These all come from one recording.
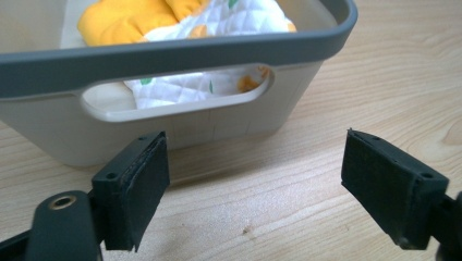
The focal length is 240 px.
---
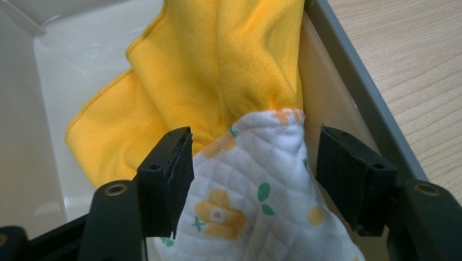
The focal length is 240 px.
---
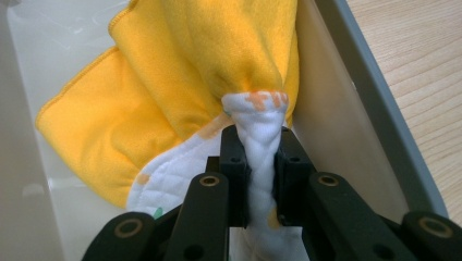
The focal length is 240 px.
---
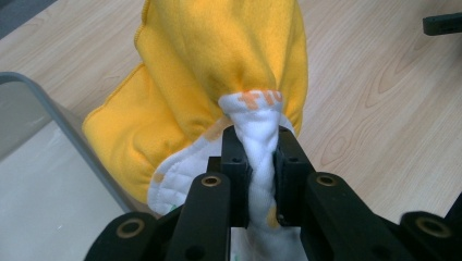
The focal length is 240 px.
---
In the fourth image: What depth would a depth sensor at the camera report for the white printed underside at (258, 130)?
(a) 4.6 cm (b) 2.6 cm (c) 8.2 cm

c

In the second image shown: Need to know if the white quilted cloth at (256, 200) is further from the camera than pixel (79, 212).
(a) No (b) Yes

a

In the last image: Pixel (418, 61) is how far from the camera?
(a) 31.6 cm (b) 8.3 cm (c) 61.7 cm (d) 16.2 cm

a

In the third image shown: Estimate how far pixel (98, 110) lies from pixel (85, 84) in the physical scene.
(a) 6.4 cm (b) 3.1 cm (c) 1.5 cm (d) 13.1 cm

c

